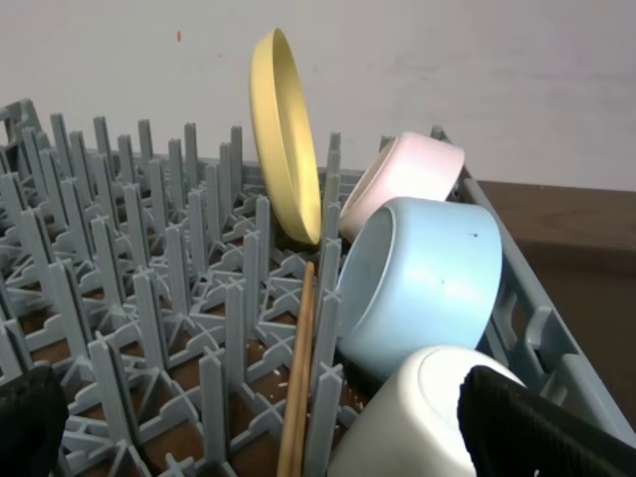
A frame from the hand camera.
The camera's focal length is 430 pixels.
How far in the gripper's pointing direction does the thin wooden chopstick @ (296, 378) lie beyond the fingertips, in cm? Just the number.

13.0

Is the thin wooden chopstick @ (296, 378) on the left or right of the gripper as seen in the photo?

right

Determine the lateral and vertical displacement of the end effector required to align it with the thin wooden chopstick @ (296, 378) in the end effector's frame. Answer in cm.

2.5 right and 12.1 down

